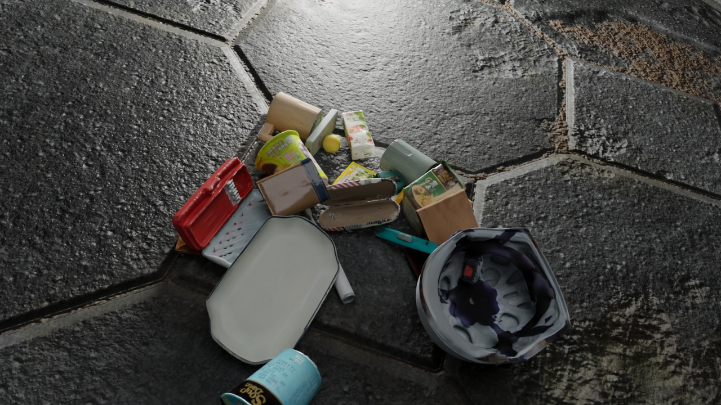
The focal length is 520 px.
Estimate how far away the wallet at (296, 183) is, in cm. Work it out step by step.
Edges: (266, 203), (320, 177)
True span across the line of sight ≈ 11.2 cm
Apparent span = sqrt((320 - 266)^2 + (203 - 177)^2) = 60 px
Depth = focal length * true span / apparent span = 520 * 11.2 / 60 = 97.1 cm
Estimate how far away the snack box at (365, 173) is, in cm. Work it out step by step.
Edges: (336, 178), (402, 198)
True span across the line of sight ≈ 14.5 cm
Apparent span = sqrt((402 - 336)^2 + (198 - 178)^2) = 69 px
Depth = focal length * true span / apparent span = 520 * 14.5 / 69 = 109.3 cm
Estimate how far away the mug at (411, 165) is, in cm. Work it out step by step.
Edges: (386, 149), (424, 173)
True span across the line of sight ≈ 10.0 cm
Apparent span = sqrt((424 - 386)^2 + (173 - 149)^2) = 45 px
Depth = focal length * true span / apparent span = 520 * 10.0 / 45 = 115.6 cm
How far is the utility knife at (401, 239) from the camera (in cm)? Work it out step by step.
Edges: (374, 229), (434, 250)
True span across the line of sight ≈ 12.1 cm
Apparent span = sqrt((434 - 374)^2 + (250 - 229)^2) = 64 px
Depth = focal length * true span / apparent span = 520 * 12.1 / 64 = 98.3 cm
